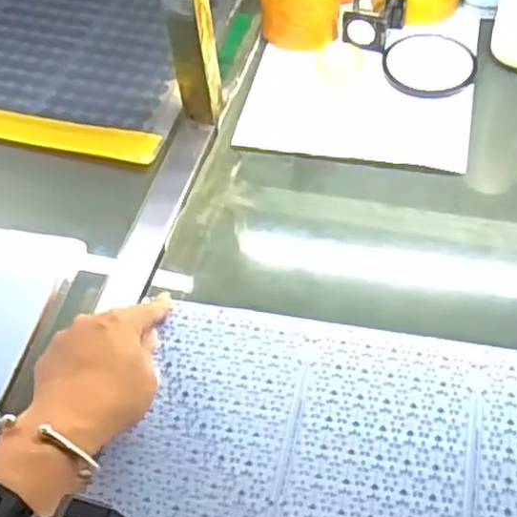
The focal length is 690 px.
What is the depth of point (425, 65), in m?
0.673
